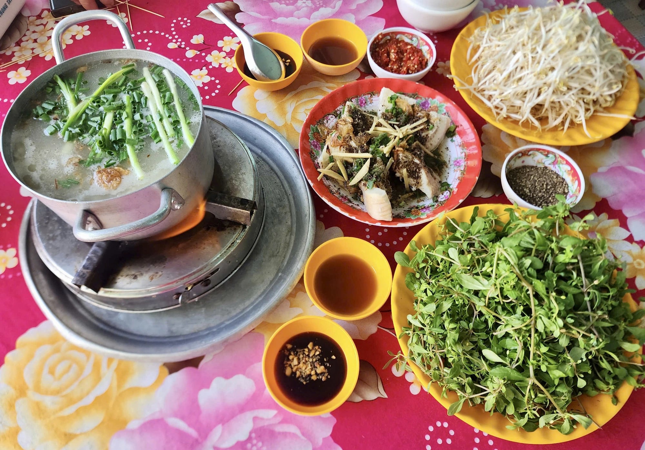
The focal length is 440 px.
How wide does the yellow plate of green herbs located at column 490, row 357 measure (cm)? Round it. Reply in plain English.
The yellow plate of green herbs located at column 490, row 357 is approximately 23 cm in width.
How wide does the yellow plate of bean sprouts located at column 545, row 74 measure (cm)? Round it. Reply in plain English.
The yellow plate of bean sprouts located at column 545, row 74 is approximately 24 cm in width.
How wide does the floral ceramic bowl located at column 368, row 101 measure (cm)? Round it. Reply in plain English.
The floral ceramic bowl located at column 368, row 101 is approximately 22 cm in width.
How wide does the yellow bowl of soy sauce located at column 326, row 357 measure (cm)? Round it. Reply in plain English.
The yellow bowl of soy sauce located at column 326, row 357 is approximately 10 cm in width.
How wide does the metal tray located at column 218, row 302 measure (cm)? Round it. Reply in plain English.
The metal tray located at column 218, row 302 is approximately 30 cm in width.
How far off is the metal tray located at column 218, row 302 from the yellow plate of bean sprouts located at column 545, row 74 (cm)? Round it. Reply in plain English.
The metal tray located at column 218, row 302 lies at a distance from the yellow plate of bean sprouts located at column 545, row 74 of about 48 cm.
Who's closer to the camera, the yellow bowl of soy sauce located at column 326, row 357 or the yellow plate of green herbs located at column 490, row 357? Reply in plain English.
Of the yellow bowl of soy sauce located at column 326, row 357 and the yellow plate of green herbs located at column 490, row 357, the shallower in depth is the yellow plate of green herbs.
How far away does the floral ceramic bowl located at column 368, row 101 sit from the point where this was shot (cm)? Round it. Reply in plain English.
In this image, the depth of the floral ceramic bowl located at column 368, row 101 is roughly 57 cm.
